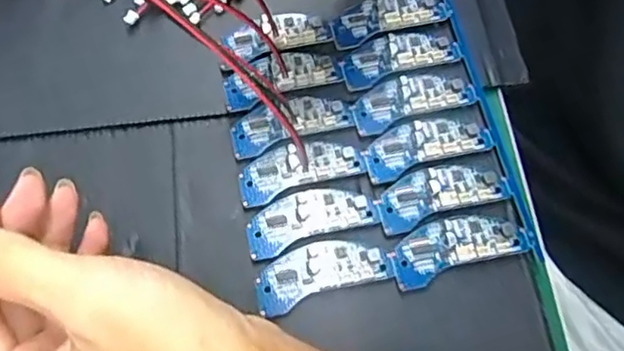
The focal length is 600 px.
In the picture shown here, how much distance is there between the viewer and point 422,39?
32.7 cm

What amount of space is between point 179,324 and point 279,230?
0.112 metres

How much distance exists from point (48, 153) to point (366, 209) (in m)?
0.168

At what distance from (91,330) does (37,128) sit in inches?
6.84

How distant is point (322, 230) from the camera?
294 millimetres

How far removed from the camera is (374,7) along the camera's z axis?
13.05 inches

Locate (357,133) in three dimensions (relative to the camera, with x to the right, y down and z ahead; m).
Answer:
(0.023, -0.022, 0.312)

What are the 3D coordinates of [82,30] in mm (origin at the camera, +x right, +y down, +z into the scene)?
(-135, -85, 338)

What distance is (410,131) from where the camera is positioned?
1.015ft

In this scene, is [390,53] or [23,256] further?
[390,53]

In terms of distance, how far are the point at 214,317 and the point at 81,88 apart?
0.191 metres

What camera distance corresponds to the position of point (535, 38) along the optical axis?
408 millimetres

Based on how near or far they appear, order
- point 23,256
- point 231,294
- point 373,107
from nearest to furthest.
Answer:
point 23,256 < point 231,294 < point 373,107

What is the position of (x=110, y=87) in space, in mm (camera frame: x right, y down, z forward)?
(-114, -50, 328)

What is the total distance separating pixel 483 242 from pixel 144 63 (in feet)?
0.671

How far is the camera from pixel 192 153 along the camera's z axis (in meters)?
0.313

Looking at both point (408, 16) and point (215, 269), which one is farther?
point (408, 16)

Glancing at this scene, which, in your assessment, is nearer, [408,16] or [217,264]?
[217,264]

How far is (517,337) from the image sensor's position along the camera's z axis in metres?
0.286

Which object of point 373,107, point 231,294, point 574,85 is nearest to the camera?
point 231,294

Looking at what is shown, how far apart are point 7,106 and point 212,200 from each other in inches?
5.02

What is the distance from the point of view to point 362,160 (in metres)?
0.305

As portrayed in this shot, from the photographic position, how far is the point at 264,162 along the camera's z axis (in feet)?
0.998
